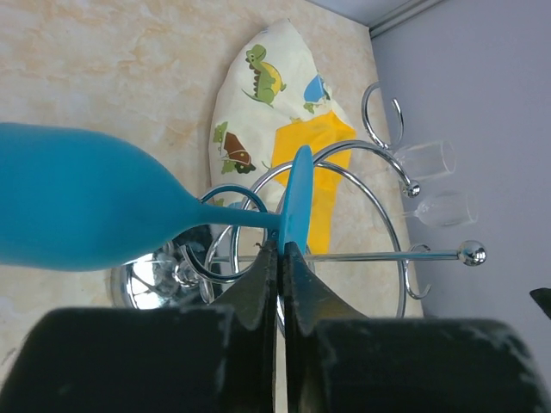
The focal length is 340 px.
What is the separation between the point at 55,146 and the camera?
0.15 m

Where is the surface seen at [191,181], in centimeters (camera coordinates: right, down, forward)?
(-10.7, -3.1, 40.7)

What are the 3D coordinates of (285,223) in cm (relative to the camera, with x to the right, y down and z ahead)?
(0.2, 0.7, 14.9)

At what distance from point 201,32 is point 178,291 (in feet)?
1.10

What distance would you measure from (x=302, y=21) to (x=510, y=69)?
16.39 inches

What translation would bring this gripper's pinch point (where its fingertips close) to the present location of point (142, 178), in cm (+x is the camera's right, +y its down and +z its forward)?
(-6.6, -3.3, 0.9)

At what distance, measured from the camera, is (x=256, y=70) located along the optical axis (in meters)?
0.46

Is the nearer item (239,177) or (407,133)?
(239,177)

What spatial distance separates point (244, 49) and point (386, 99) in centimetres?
48.7

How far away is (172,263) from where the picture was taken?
1.169ft

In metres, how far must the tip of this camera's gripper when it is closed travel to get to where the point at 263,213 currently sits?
0.02

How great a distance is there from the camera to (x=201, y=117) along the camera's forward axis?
0.43m

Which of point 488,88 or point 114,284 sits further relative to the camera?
point 488,88

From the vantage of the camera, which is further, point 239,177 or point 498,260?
point 498,260

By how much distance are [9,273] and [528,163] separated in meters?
0.81

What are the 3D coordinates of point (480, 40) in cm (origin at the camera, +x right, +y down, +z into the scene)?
(40.8, -33.9, 67.4)

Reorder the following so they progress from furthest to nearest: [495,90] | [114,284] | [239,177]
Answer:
[495,90]
[239,177]
[114,284]

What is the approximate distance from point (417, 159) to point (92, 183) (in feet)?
1.71

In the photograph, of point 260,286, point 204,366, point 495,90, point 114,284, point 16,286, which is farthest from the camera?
point 495,90

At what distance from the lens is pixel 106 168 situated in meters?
0.15

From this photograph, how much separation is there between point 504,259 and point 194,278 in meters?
0.66

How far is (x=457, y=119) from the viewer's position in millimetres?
727

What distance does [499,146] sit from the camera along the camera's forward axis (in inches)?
26.75

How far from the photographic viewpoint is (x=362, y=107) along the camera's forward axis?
0.69 m

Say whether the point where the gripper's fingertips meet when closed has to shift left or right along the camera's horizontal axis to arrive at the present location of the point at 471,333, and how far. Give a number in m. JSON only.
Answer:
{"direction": "right", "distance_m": 0.018}

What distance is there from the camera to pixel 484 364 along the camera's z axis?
1.21 inches

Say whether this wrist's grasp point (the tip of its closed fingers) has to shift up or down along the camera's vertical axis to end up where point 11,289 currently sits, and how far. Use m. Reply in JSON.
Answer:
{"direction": "down", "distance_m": 0.050}
